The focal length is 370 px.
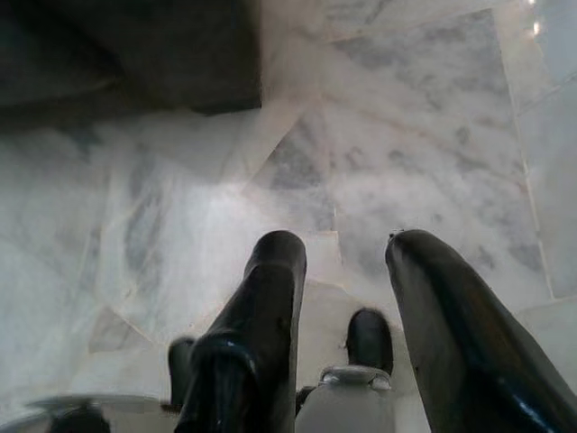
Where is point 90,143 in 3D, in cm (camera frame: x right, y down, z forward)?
(-43.6, -14.9, 80.6)

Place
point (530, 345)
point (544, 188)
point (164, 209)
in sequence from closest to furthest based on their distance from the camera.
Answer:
point (530, 345) < point (544, 188) < point (164, 209)

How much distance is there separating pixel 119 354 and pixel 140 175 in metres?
0.356

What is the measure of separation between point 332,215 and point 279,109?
8.98 inches

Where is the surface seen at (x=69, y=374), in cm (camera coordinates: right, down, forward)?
(-43.2, 32.8, 72.1)

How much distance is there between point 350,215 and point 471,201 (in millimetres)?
202

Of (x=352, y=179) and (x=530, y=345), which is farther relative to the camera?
(x=352, y=179)

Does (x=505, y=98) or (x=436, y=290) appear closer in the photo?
(x=436, y=290)

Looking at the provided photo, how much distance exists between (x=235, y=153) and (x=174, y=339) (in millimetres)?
371

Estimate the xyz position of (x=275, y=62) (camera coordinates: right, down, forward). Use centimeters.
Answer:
(-2.1, -29.0, 71.1)

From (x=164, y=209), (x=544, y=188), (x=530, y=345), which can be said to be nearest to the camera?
(x=530, y=345)

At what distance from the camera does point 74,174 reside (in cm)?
79.9

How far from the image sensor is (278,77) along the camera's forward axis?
70.6 centimetres

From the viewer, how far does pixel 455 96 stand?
2.068ft

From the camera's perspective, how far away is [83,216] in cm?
76.6

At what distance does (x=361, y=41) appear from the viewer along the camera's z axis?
0.677 m

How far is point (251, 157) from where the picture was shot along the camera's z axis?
2.283ft

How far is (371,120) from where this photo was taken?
0.655 m

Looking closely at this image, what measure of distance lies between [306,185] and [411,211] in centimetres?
19.0

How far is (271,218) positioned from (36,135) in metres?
0.624

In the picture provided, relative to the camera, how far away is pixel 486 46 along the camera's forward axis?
2.070ft

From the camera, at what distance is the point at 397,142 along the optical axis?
2.102 feet
